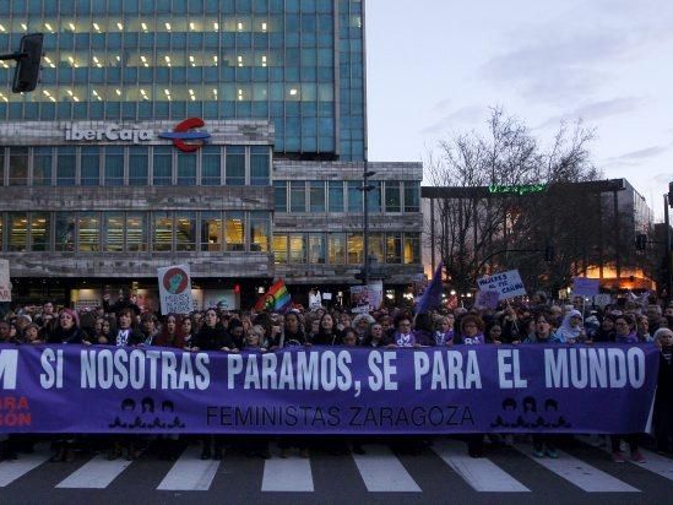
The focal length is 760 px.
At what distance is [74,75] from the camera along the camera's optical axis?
61964mm

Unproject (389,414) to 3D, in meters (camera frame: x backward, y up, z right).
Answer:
(-9.59, -2.03, 0.65)

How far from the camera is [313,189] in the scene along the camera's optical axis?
56.0 meters

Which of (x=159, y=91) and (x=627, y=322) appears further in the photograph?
(x=159, y=91)

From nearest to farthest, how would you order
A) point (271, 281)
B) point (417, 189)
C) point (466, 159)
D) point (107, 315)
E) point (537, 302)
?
point (107, 315)
point (537, 302)
point (466, 159)
point (271, 281)
point (417, 189)

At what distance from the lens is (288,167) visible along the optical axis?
55889 millimetres

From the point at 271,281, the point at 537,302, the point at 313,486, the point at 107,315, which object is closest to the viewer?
the point at 313,486

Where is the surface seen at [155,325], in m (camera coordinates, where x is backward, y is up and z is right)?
(-11.49, -1.11, -2.77)

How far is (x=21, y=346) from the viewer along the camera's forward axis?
9.25m

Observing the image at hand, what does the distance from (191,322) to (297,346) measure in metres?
2.44

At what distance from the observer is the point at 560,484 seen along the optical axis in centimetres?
821

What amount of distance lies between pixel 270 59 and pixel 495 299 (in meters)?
49.8

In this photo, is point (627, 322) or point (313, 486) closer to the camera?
point (313, 486)

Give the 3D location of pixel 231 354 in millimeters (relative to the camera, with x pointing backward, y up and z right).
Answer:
(-9526, -1288, -1327)

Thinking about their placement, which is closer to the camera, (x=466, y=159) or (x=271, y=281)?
(x=466, y=159)

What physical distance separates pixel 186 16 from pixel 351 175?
2130cm

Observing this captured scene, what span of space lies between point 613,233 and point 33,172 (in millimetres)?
44080

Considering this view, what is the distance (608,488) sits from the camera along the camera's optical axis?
8.06m

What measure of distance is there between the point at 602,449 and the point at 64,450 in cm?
696

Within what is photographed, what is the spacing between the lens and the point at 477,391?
31.8 feet

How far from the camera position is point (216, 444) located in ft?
31.2

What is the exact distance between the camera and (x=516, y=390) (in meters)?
9.74

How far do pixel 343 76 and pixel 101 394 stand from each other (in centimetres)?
7001
